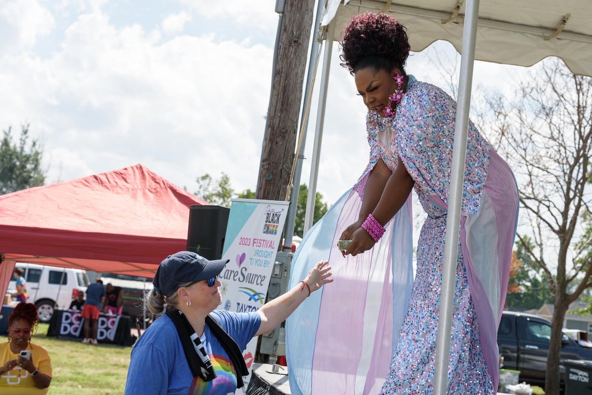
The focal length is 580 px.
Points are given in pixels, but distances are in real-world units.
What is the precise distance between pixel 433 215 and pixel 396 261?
15.0 inches

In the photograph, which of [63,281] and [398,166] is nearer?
[398,166]

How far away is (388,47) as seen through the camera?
2398 mm

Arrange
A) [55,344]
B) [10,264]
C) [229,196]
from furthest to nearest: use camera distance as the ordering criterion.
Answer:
[229,196] > [55,344] > [10,264]

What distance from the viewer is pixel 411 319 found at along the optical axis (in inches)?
89.8

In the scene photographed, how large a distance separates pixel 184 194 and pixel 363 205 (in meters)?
3.67

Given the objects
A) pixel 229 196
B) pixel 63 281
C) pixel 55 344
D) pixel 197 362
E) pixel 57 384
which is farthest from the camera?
pixel 229 196

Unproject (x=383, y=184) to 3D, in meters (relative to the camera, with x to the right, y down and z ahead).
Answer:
(0.38, -0.06, 2.56)

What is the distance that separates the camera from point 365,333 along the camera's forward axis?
2.74 m

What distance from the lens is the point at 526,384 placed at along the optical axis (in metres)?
10.1

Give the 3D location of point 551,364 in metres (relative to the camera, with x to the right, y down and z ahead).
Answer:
(4.78, 3.13, 10.85)

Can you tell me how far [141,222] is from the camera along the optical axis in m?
5.27

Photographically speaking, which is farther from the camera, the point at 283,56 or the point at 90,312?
the point at 90,312

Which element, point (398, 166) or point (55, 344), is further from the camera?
point (55, 344)

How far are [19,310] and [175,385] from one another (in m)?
4.38

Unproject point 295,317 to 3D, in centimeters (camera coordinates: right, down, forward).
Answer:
(0, 61, 293)

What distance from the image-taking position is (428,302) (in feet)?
7.32

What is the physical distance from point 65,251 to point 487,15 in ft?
12.7

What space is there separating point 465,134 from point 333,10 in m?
1.64

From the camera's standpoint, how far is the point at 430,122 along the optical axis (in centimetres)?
225

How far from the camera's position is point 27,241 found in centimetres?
493

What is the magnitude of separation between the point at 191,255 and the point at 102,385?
26.4ft

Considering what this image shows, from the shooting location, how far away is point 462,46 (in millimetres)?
2262
